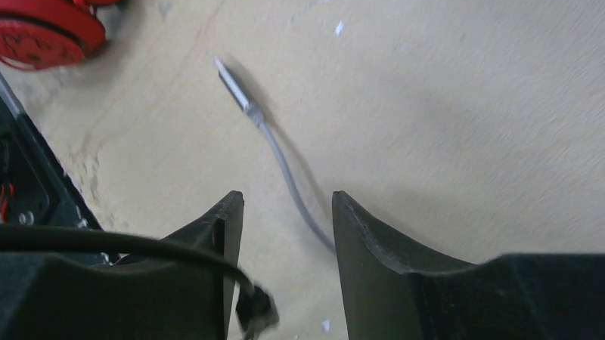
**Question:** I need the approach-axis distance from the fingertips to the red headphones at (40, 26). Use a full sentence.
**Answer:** Along the gripper's pointing direction, the red headphones at (40, 26) lies ahead of the fingertips by 14.0 centimetres.

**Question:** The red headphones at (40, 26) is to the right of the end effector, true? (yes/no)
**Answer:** no

